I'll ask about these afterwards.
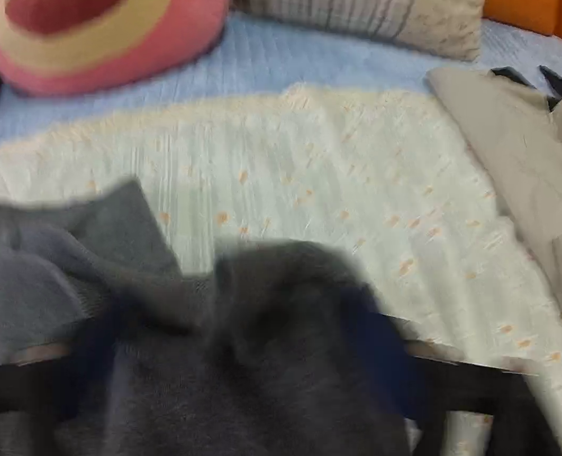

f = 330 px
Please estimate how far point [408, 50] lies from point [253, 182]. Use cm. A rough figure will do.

32

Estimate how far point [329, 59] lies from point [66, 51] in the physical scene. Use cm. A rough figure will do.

30

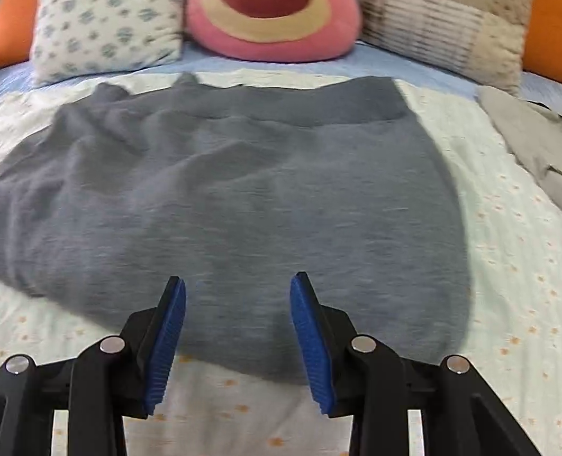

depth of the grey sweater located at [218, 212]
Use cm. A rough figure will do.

21

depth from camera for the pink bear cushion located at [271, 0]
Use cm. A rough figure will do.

47

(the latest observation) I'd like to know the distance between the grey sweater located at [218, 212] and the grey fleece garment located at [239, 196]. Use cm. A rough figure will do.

2

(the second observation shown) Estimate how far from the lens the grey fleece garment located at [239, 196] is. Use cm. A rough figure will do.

21

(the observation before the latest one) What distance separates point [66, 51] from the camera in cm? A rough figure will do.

25

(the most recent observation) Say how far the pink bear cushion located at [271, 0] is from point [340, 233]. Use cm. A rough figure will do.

48

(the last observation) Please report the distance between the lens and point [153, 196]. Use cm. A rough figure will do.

22

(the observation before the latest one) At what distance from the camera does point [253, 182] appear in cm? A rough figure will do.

23

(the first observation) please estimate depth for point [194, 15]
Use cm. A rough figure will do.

29

